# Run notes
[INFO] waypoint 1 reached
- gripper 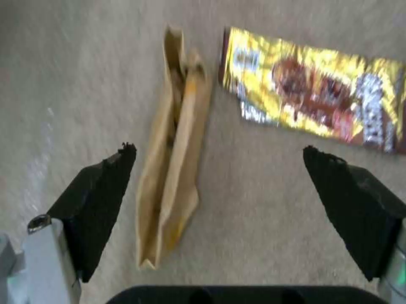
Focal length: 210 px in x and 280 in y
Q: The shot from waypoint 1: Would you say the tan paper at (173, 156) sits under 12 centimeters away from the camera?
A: No
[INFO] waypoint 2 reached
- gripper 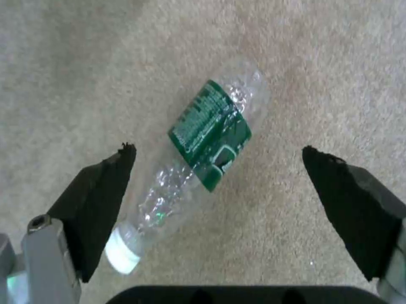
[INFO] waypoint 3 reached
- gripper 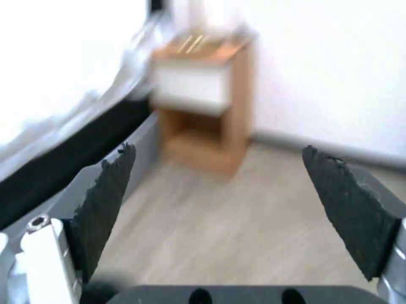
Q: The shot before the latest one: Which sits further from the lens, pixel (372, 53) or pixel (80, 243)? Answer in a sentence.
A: Pixel (372, 53) sits farther back.
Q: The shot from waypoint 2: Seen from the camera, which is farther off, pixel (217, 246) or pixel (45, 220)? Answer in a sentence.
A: Pixel (217, 246) is further away.
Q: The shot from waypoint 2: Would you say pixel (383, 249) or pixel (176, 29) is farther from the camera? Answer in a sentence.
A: Pixel (176, 29) is farther.
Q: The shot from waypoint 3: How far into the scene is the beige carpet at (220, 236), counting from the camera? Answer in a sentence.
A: It's about 80 centimeters away.
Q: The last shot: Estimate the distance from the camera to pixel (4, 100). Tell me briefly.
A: Somewhere near 56 centimeters.
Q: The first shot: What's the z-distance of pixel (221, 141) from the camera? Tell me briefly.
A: Maybe 27 centimeters.
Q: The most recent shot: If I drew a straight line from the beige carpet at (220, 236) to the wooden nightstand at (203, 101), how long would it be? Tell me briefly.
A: Around 42 centimeters, point to point.
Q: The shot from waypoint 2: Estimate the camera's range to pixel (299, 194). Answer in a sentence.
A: It's roughly 25 centimeters from the lens.
